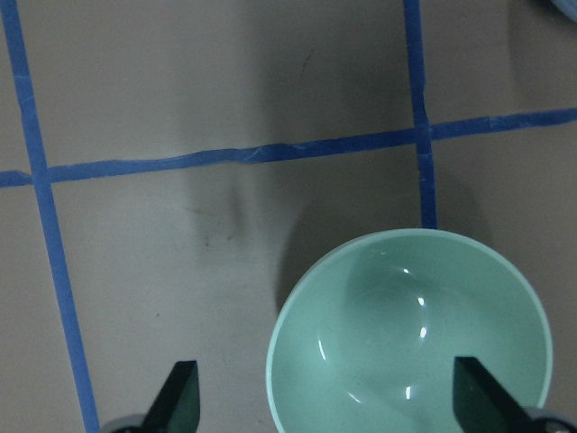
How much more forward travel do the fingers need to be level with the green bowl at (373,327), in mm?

Still 113 mm.

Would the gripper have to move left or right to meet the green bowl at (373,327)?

For the green bowl at (373,327), it's right.

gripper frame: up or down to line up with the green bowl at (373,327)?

The gripper should go down.

